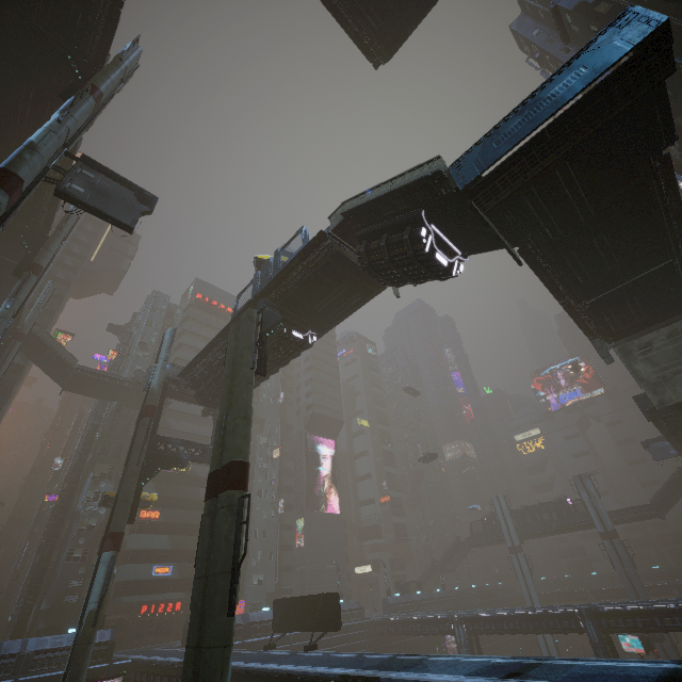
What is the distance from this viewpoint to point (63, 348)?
134ft

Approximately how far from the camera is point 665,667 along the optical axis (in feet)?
34.5

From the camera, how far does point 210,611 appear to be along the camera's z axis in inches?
424

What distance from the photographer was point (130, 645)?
3797 centimetres

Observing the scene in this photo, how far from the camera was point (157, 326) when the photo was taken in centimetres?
5781

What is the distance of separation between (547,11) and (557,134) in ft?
99.5

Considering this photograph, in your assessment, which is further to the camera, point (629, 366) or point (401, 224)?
point (629, 366)

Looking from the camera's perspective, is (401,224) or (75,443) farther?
(75,443)

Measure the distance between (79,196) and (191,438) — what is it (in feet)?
140

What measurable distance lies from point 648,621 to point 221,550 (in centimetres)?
3807

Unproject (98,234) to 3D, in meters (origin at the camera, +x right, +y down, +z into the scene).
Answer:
(-42.06, -18.39, 59.16)

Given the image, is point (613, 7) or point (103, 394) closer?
point (613, 7)

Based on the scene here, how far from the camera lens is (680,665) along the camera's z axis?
1056cm

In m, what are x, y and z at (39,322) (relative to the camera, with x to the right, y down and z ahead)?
(-40.94, -2.54, 46.38)

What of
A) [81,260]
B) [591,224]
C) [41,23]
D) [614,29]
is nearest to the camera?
[614,29]

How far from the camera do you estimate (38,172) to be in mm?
14234

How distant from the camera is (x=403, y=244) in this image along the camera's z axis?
48.5ft

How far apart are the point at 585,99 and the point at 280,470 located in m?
66.2

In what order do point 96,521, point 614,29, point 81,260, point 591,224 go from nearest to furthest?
point 614,29 < point 591,224 < point 96,521 < point 81,260

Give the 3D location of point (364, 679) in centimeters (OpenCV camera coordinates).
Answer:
(93, 1316, 1327)

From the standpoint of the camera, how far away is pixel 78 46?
64.5 ft

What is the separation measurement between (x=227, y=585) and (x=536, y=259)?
1854 centimetres

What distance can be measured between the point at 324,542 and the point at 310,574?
5.59 m
